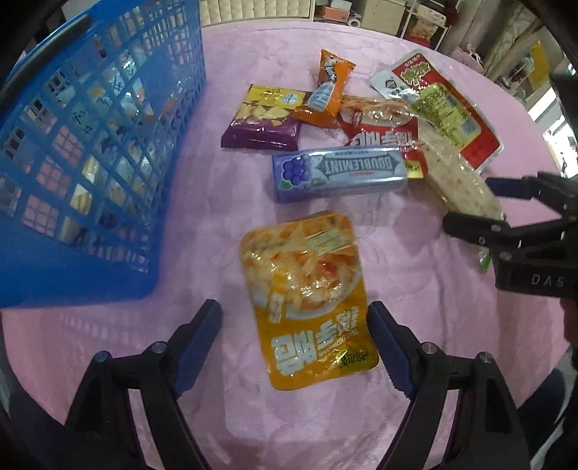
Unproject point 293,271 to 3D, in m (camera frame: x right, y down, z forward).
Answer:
(0.000, 0.015, 0.110)

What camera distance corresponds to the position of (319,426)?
93 millimetres

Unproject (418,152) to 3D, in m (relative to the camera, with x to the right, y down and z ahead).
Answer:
(0.087, -0.062, 0.125)

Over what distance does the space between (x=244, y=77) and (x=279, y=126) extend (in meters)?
0.091

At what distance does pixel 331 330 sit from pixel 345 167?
0.280 ft

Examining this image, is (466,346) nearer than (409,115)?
Yes

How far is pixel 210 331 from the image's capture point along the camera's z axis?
0.094 m

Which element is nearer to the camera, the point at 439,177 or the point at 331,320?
the point at 331,320

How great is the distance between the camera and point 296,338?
10.5 centimetres

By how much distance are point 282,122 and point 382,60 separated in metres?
0.192

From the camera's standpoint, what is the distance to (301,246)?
0.115 meters

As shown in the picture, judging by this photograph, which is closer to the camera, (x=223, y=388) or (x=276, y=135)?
(x=223, y=388)

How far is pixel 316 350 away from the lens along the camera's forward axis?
104 mm

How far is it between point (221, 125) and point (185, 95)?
1.48 inches

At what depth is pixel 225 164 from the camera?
134 mm

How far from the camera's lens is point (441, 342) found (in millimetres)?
107

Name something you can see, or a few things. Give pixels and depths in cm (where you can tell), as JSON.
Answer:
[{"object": "Doublemint gum pack", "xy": [340, 174], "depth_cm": 11.1}, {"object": "purple chip bag", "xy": [263, 118], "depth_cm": 13.4}, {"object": "cracker pack", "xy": [458, 181], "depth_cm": 12.7}, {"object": "yellow snack pouch", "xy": [306, 296], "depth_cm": 10.8}, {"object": "orange bar", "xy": [330, 87], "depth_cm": 13.4}, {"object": "blue mesh basket", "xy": [89, 144]}]

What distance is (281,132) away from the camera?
13.3 centimetres
